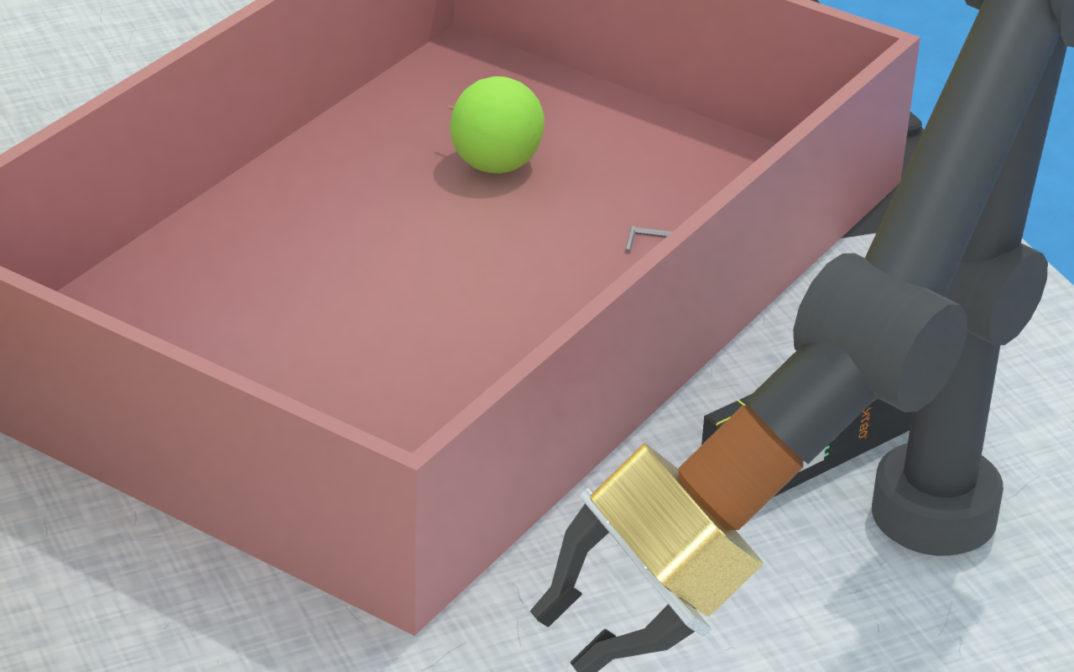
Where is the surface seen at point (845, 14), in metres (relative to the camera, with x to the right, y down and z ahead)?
(0.218, -0.227, 1.843)

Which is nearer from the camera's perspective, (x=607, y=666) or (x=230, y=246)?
(x=607, y=666)

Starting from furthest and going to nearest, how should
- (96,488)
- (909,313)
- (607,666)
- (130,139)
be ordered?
(130,139)
(96,488)
(607,666)
(909,313)

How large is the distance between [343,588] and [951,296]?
0.383m

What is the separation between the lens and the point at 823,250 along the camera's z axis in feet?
5.932

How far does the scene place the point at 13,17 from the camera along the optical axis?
6.698 feet

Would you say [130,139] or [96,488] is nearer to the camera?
[96,488]

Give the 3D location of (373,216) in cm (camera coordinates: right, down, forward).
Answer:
(-11.4, -8.4, 182.3)

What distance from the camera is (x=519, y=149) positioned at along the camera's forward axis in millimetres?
1841

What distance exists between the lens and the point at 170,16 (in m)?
2.052

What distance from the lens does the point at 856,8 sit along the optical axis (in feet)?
11.566

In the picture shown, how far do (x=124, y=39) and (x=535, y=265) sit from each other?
437mm

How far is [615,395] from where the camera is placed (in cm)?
159.6

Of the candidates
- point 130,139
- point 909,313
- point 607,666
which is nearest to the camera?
point 909,313

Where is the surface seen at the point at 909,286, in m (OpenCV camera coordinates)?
(0.179, -0.024, 1.253)

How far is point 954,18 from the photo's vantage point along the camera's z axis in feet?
11.530

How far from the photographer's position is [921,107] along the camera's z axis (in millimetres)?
3317

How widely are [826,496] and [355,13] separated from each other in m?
0.565

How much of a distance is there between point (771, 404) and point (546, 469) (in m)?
0.314

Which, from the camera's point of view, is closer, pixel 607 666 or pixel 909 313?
pixel 909 313

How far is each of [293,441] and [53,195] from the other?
33.4 cm

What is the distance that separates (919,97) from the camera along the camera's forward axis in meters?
3.339

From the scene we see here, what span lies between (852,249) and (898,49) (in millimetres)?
141
